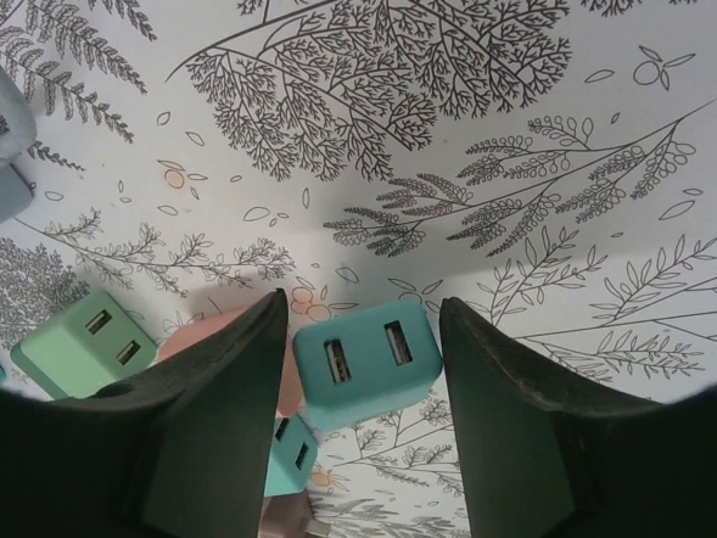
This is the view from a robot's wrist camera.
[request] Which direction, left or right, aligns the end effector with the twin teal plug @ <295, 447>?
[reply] Left.
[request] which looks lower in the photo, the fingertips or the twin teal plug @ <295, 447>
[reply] The twin teal plug @ <295, 447>.
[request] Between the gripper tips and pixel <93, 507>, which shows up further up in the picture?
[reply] The gripper tips.
